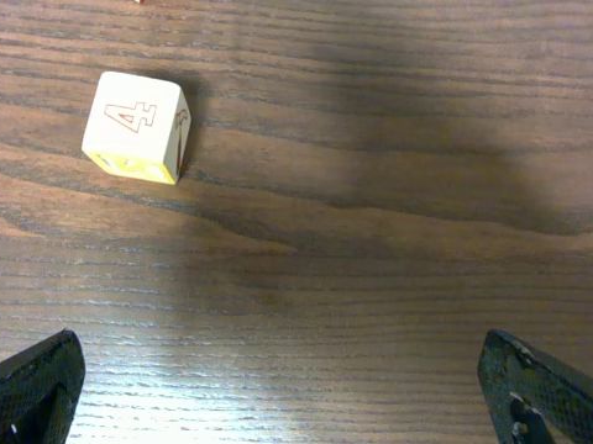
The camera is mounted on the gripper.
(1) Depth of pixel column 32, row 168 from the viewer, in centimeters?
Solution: Somewhere near 16 centimeters.
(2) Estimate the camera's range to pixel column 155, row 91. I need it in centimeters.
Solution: It's roughly 14 centimeters from the lens.
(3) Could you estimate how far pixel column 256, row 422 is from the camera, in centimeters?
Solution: Estimated at 15 centimeters.
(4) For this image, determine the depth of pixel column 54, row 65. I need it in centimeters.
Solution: Somewhere near 17 centimeters.
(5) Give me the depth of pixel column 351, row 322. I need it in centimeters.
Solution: 16 centimeters or so.
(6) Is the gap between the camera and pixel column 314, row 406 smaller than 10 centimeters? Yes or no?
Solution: no
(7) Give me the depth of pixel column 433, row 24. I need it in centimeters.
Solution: Approximately 19 centimeters.
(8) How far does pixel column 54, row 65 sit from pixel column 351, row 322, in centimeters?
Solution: Straight line: 17 centimeters.
